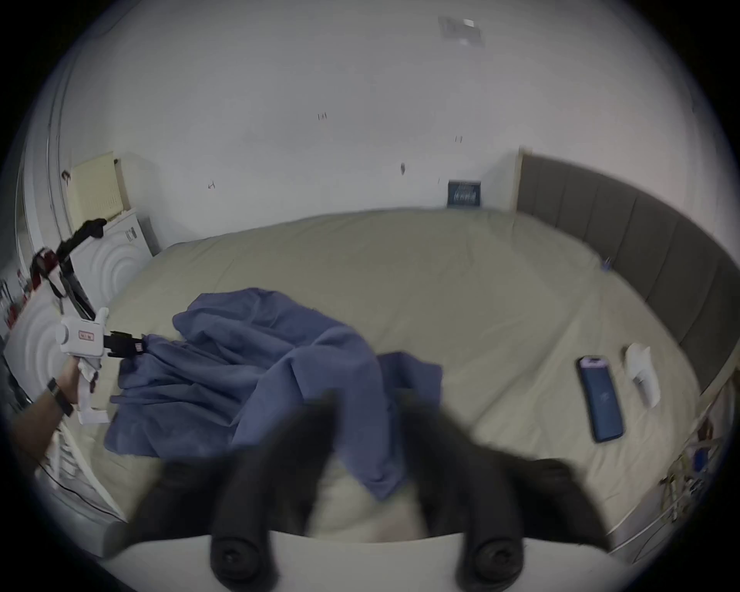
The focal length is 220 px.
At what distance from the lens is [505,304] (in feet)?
1.171

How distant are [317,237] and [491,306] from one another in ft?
1.798

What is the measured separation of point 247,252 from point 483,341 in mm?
715

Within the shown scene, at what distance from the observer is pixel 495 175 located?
0.878 metres

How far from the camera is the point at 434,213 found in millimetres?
804

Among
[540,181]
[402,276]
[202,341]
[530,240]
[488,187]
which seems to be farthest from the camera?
[488,187]

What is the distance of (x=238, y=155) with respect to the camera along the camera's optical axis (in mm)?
781

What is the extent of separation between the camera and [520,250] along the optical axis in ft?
1.685

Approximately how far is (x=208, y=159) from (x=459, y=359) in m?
1.320

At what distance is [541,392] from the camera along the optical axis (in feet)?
0.724

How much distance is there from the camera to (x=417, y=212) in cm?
82.0

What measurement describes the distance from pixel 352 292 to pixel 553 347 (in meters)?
0.380

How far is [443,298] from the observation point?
39.1 cm

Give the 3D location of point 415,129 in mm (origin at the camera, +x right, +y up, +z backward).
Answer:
(200, 737, -771)

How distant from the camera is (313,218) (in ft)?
2.894

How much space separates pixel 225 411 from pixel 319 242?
52.9 cm

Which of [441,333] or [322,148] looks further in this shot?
[322,148]

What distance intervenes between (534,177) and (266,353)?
3.710ft

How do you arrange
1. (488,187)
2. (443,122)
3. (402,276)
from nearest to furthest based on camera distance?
1. (402,276)
2. (443,122)
3. (488,187)

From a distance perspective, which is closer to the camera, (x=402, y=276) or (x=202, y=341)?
(x=202, y=341)

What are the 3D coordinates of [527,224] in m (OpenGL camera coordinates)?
(0.599, 0.273, -0.668)

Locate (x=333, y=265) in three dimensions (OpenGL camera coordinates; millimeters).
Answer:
(-87, 75, -519)
